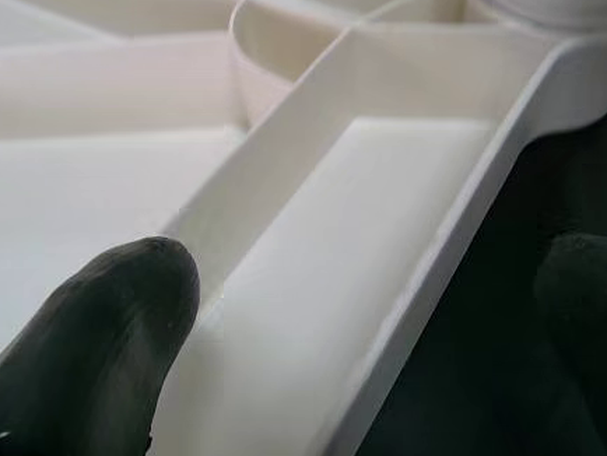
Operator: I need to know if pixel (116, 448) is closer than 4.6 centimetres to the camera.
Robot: No.
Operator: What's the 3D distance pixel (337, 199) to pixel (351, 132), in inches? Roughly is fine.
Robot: About 1 inch.
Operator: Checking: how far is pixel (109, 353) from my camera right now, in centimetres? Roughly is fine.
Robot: About 7 centimetres.
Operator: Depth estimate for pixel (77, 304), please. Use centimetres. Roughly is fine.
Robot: About 7 centimetres.
